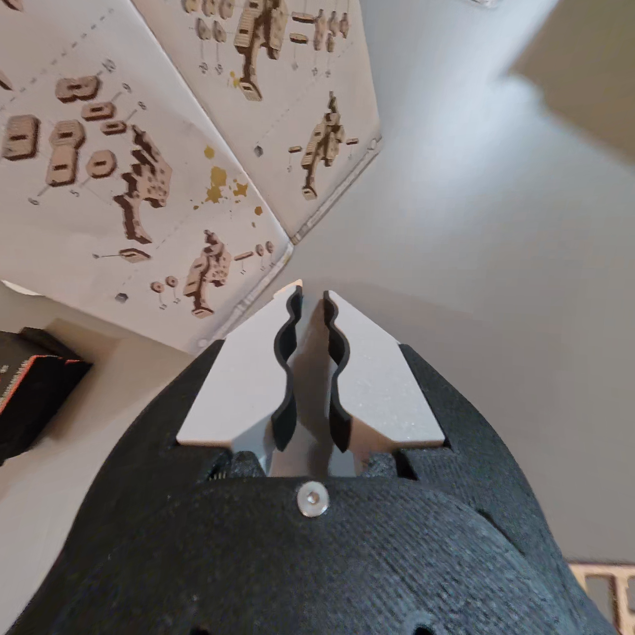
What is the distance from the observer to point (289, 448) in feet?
0.466

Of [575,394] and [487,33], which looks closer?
[575,394]

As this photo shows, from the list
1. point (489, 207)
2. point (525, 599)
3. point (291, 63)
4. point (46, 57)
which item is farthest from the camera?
point (489, 207)

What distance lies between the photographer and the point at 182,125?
9.6 centimetres

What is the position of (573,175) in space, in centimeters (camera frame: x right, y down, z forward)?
(16.1, -8.9, 16.7)

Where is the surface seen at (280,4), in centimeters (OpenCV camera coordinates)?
(-1.4, -11.7, 9.9)

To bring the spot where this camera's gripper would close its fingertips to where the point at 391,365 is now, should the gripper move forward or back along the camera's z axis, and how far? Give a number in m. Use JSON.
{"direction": "back", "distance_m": 0.067}

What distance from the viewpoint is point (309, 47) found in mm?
114

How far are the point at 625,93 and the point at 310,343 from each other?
266 mm

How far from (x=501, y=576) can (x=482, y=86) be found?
0.255m

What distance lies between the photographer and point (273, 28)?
10.1cm

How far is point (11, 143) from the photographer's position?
0.072 metres

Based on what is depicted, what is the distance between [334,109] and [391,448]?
15.6cm

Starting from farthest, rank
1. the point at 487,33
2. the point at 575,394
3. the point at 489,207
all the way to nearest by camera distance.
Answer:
the point at 487,33 → the point at 489,207 → the point at 575,394

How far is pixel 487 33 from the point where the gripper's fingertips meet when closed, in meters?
0.224

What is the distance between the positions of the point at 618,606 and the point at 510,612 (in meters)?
0.171

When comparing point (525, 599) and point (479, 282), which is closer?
point (525, 599)

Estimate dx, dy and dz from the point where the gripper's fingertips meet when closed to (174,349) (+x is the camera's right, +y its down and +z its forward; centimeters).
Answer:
(-8.2, 3.3, 0.0)

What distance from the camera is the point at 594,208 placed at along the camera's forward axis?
6.41 inches

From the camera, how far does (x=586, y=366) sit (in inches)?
5.76

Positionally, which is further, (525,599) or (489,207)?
(489,207)

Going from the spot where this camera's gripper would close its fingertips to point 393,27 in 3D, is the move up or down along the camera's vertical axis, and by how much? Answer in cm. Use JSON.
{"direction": "up", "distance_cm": 19.4}

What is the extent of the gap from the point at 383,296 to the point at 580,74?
207 millimetres

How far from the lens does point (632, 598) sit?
127 mm

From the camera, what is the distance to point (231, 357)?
89 millimetres

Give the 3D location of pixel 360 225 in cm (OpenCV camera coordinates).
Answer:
(2.7, -5.7, 16.4)

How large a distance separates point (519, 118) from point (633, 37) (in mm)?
107
